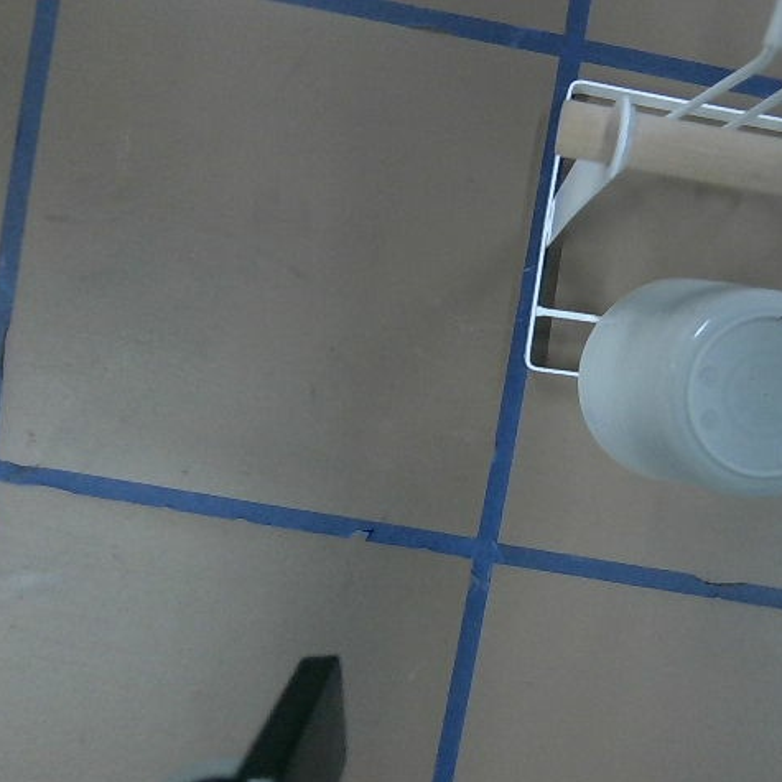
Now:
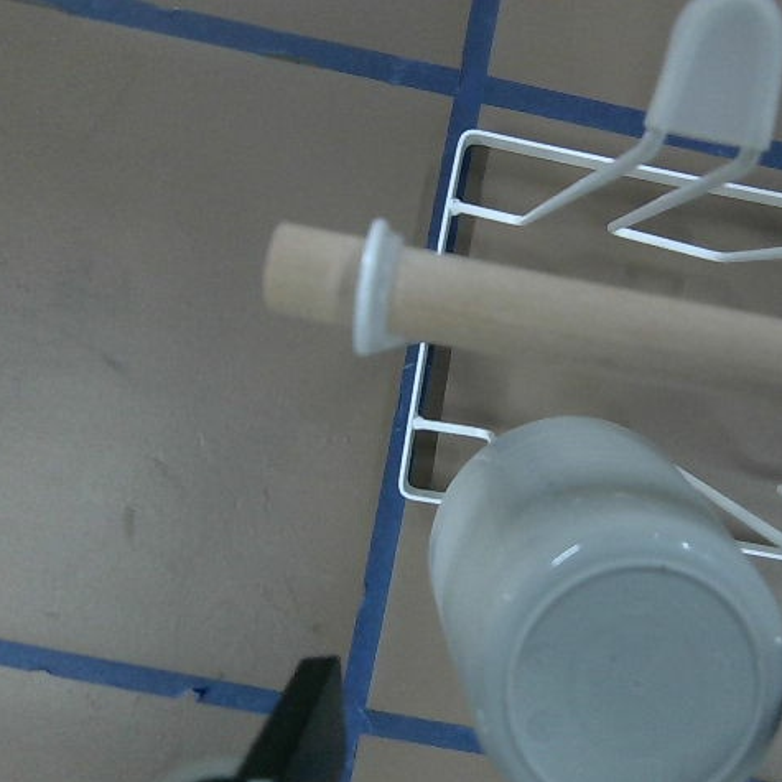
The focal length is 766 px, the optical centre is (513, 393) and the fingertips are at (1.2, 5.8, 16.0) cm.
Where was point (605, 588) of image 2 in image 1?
[746, 332]
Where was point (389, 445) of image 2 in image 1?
[513, 332]
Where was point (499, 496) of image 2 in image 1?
[654, 308]
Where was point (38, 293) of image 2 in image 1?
[238, 220]
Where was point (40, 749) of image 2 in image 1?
[240, 582]
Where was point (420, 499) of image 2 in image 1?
[541, 370]
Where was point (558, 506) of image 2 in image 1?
[706, 294]
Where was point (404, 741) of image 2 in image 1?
[527, 568]
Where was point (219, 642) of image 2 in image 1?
[383, 492]
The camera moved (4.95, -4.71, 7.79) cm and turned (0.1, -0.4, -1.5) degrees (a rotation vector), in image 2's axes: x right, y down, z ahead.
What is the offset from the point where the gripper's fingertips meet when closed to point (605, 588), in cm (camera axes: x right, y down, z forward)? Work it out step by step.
In image 1: (746, 332)
Lens distortion: small
With the camera's turn undone = (746, 332) rotated by (-0.1, 0.4, 1.5) degrees = (753, 339)
Shift in y = 339 - 588 = -249 px
Pixels from centre = 339 - 393 = -54 px
Depth = (focal length * move down - pixels from centre * move ahead) / shift = (766 * (-4.71) - (-54) * 7.79) / (-249) = (-3607.86 - (-420.66)) / (-249) = -3187.2 / (-249) = 12.8 cm
Right of the camera = (x - centre x) * depth / focal length = (605 - 513) * 12.8 / 766 = 1.5 cm
Down from the camera = (y - centre y) * depth / focal length = (588 - 393) * 12.8 / 766 = 3.3 cm
From the fingertips = (right, down, depth) - fingertips = (1.5, 3.3, 12.8) - (1.2, 5.8, 16.0) = (0.3, -2.5, -3.2) cm
Would closing now pinch that exact spot? no
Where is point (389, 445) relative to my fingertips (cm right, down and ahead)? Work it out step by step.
In image 1: (513, 332)
Lens distortion: small
With the camera's turn undone = (513, 332) rotated by (-0.1, 0.4, 1.5) degrees = (520, 333)
Shift in x = 520 - 389 = 131 px
Pixels from centre = 520 - 513 = 7 px
Depth = (focal length * move right - pixels from centre * move ahead) / shift = (766 * 4.95 - 7 * 7.79) / 131 = (3791.7 - 54.53) / 131 = 3737.17 / 131 = 28.5 cm
Right of the camera = (x - centre x) * depth / focal length = (389 - 513) * 28.5 / 766 = -4.6 cm
Down from the camera = (y - centre y) * depth / focal length = (445 - 393) * 28.5 / 766 = 1.9 cm
From the fingertips = (right, down, depth) - fingertips = (-4.6, 1.9, 28.5) - (1.2, 5.8, 16.0) = (-5.8, -3.9, 12.5) cm
Would closing now pinch that exact spot? no
